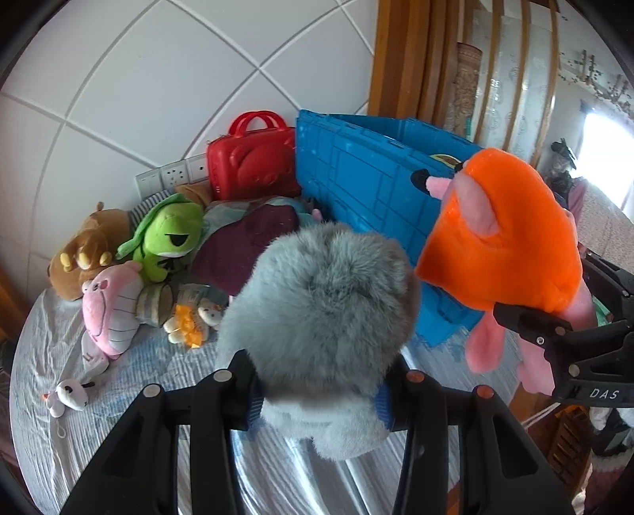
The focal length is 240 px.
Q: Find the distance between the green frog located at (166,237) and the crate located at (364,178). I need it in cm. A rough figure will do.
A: 35 centimeters
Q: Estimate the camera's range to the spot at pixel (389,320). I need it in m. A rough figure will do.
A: 0.09 meters
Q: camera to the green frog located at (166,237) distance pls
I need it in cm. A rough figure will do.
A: 36 centimeters
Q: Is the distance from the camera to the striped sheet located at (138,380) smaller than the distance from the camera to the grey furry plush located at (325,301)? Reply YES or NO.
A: NO
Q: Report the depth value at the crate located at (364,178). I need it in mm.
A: 371 millimeters
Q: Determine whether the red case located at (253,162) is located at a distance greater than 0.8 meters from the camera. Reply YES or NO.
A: NO
